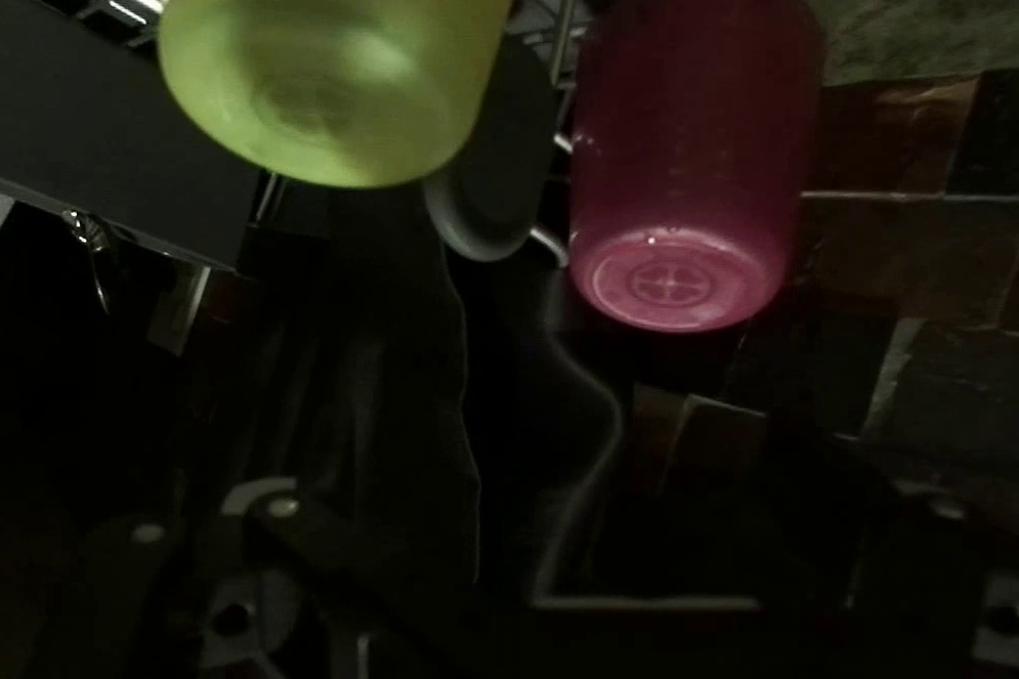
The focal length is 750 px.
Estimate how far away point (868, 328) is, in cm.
28.6
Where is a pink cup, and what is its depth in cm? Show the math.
Location: (693, 161)
Endpoints: (570, 141), (810, 164)
Span in the image = √((810 − 570)² + (164 − 141)²) = 241 px
Real span ≈ 6.6 cm
Distance = focal length × real span ÷ span in the image = 750 × 6.6 ÷ 241 = 20.5 cm
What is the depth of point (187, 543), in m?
0.107
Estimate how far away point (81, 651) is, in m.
0.085
